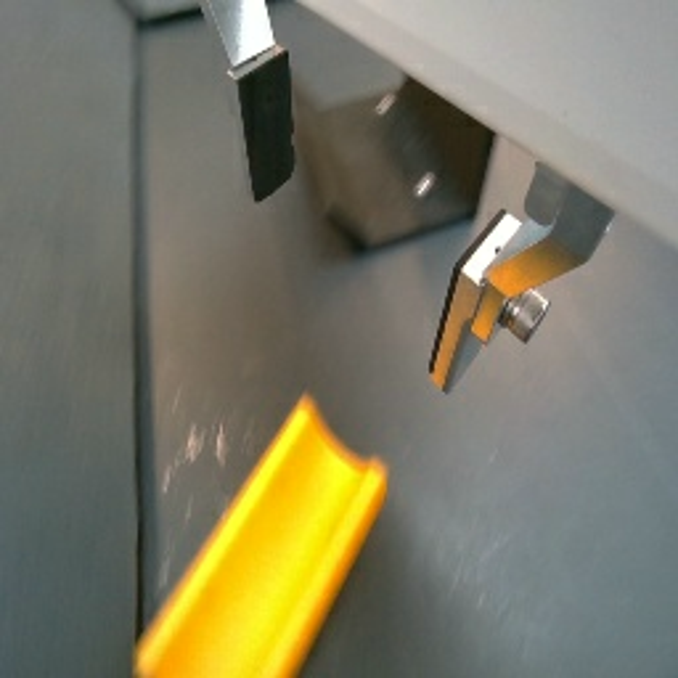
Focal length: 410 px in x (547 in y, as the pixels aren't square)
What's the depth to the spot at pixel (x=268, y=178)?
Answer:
6.7 in or so.
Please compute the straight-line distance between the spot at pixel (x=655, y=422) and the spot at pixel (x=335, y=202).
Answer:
About 7.5 in apart.
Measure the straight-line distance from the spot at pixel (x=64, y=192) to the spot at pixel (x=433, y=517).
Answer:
Around 10.0 in, point to point.
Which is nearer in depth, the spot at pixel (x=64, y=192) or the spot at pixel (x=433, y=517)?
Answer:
The spot at pixel (x=433, y=517) is closer.
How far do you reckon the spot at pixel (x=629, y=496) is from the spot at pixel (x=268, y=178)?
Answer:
approx 7.9 in
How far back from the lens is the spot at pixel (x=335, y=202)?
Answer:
About 9.6 in from the camera.
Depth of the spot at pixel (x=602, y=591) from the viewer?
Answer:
About 7.0 in from the camera.
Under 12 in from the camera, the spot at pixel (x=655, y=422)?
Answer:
yes
